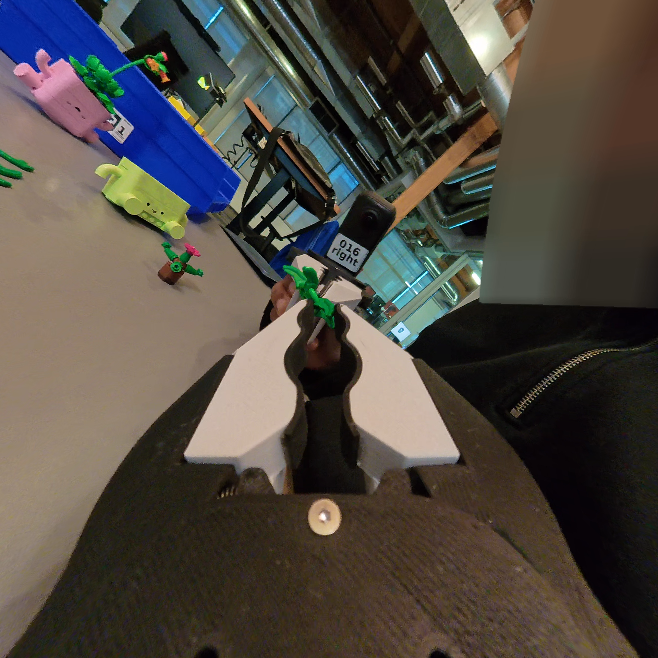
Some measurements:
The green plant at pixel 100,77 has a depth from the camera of 293 mm.
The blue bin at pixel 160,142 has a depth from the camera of 386 mm.
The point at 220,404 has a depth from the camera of 77 mm.
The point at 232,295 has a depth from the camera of 350 mm.
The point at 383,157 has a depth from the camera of 4857 mm.
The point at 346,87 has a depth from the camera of 4499 mm.
